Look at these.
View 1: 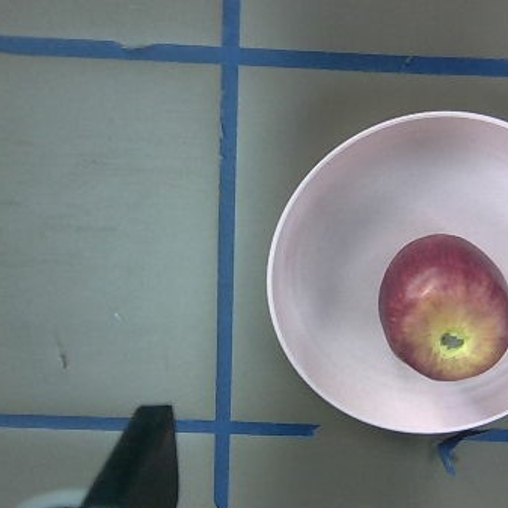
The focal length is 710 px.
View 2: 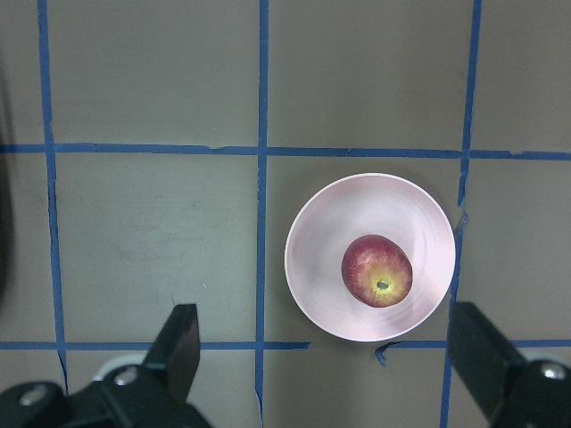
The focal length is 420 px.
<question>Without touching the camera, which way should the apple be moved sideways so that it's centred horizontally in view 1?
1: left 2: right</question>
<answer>1</answer>
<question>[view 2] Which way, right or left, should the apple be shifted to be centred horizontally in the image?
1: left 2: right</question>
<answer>1</answer>
